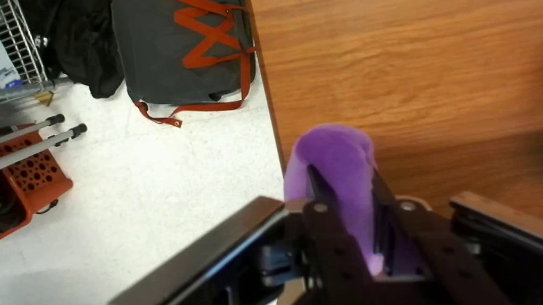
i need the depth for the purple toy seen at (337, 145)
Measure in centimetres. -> 16.3
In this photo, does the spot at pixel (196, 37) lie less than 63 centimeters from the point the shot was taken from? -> No.
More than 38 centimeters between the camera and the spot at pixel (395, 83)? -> No.
